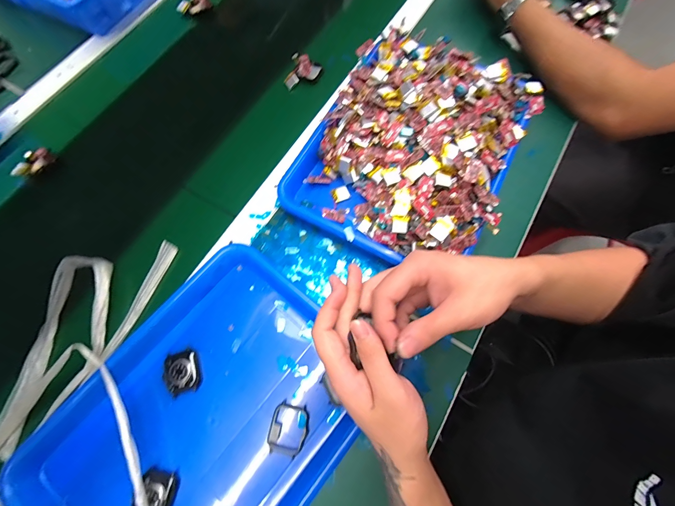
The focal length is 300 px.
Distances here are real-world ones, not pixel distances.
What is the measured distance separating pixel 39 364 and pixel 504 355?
23.14 inches

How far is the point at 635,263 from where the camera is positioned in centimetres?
30.1

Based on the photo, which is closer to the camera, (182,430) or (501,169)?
(182,430)

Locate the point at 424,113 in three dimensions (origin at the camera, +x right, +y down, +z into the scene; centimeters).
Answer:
(10.9, -17.4, 37.7)

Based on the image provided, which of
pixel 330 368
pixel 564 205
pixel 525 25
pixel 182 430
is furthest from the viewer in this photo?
pixel 564 205

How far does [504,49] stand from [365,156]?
366 millimetres

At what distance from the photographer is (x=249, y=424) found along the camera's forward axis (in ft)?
1.069

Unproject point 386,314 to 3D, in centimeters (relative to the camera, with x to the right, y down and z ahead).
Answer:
(3.8, 4.8, 23.3)

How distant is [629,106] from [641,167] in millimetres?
289

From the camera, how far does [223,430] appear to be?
1.055ft

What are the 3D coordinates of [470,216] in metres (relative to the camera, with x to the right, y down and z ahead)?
(0.159, -0.043, 0.359)

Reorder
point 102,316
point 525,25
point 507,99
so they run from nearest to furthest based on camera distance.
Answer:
point 102,316, point 507,99, point 525,25

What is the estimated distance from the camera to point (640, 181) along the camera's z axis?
589 millimetres

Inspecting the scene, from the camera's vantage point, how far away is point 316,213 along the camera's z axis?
0.378 m

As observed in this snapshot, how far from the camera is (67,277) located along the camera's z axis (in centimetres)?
37.7

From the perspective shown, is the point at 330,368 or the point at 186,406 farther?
the point at 186,406

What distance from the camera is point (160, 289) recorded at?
1.252 ft

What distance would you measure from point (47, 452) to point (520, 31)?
0.804 m

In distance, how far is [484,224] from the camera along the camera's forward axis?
352 mm

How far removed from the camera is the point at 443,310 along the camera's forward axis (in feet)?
0.754

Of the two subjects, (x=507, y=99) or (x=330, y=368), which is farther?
(x=507, y=99)

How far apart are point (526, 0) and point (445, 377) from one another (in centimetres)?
53.5

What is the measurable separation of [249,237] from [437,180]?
0.244m
